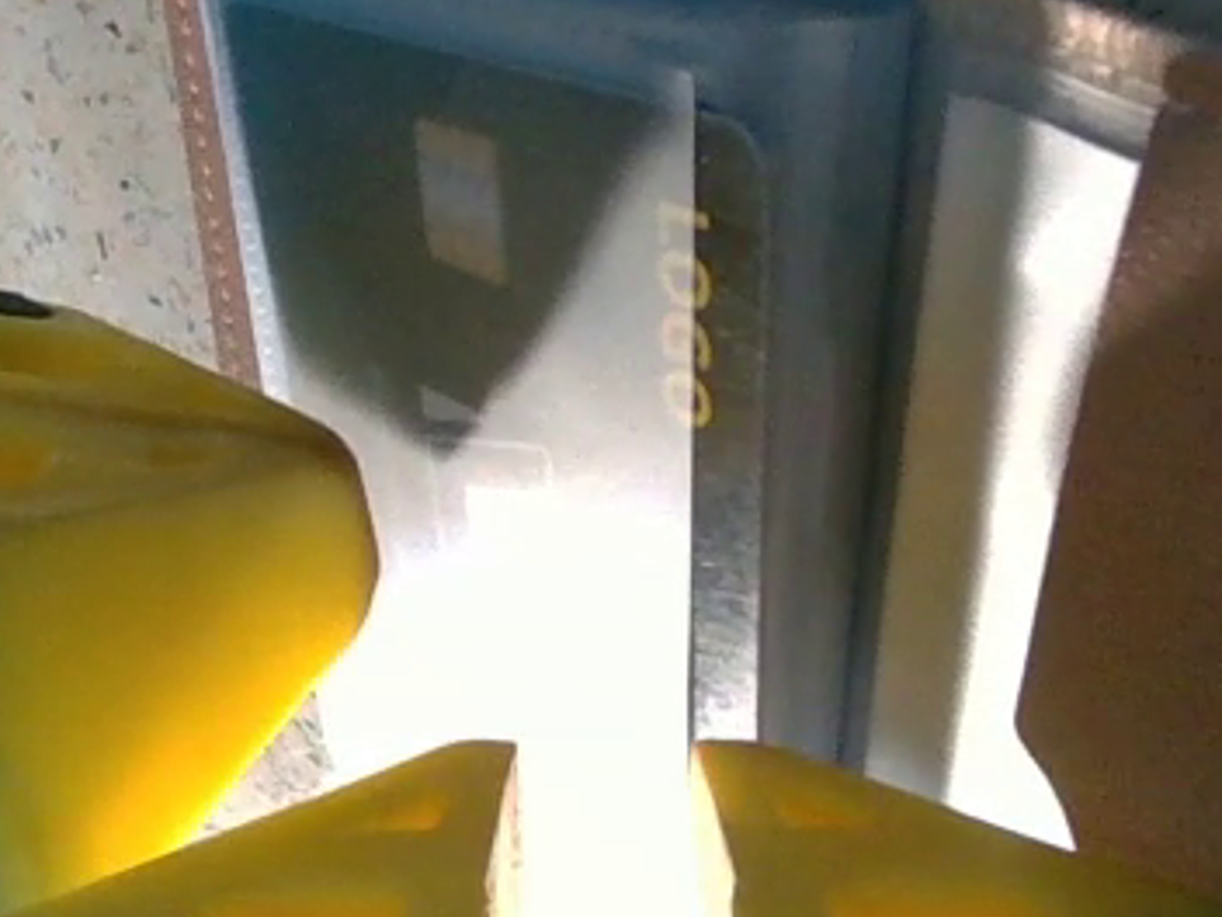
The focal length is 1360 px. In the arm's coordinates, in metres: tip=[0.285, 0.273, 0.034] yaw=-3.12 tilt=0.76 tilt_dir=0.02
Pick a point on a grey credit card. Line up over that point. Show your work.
Grey credit card: pixel (477, 255)
Where the gripper would land: (705, 724)
Error right in the image ~ -0.021 m
Error up in the image ~ 0.032 m
Image right, in the arm's axes = (cos(yaw), sin(yaw)) = (cos(-3.12), sin(-3.12)) = (-1.000, -0.022)
Image up, in the arm's axes = (-sin(yaw), cos(yaw)) = (0.022, -1.000)
Move = error right * image right + error up * image up = -0.021 * (-1.000, -0.022) + 0.032 * (0.022, -1.000) = (0.022, -0.032) m
New position = tip + move = (0.285, 0.273) + (0.022, -0.032) = (0.307, 0.241) m
Length of the move = sqrt(0.022**2 + (-0.032)**2) = 0.039 m
Lined up before the move (within 0.02 m)? 0.039 >= 0.02, so no
